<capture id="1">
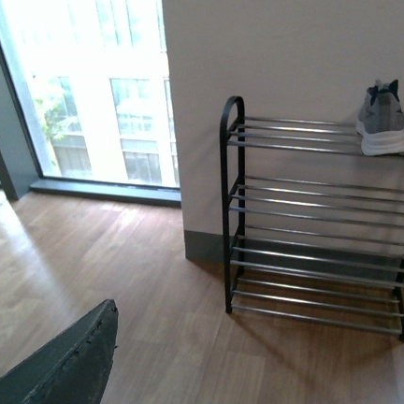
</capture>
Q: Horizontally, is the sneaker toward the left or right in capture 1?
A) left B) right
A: B
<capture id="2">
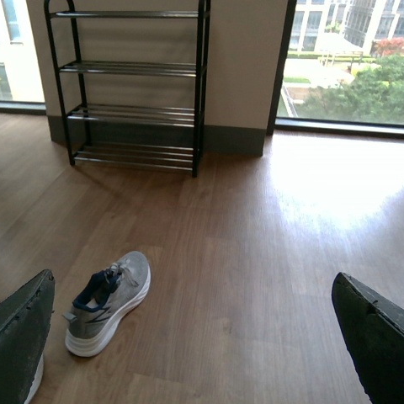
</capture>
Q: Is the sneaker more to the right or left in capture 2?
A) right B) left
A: B
